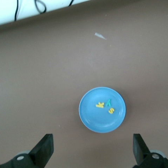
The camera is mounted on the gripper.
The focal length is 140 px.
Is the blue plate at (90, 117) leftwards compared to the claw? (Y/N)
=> Y
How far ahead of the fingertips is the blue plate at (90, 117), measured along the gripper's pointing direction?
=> Approx. 0.418 m
